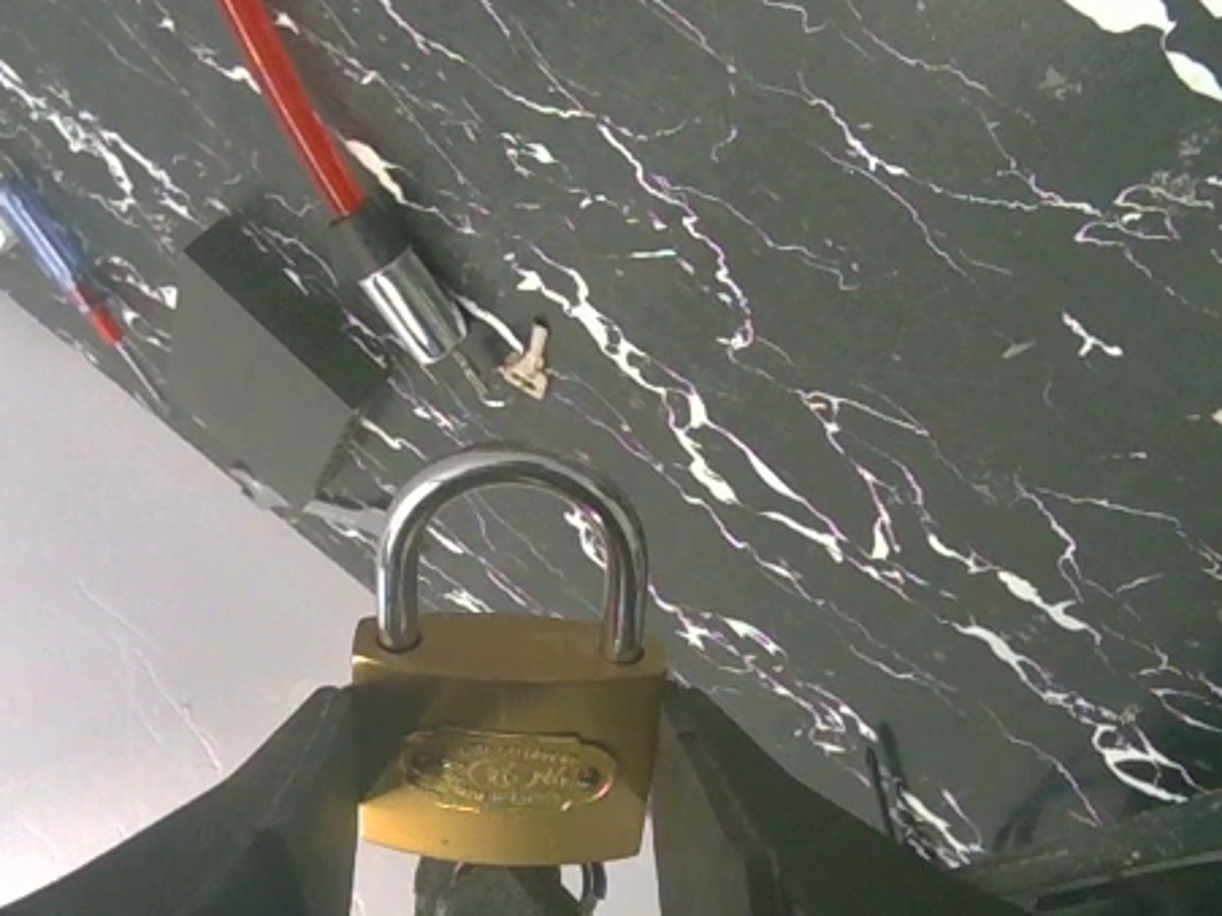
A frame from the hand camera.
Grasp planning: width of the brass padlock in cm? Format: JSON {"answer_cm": 3.6}
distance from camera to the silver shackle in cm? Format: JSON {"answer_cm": 12.6}
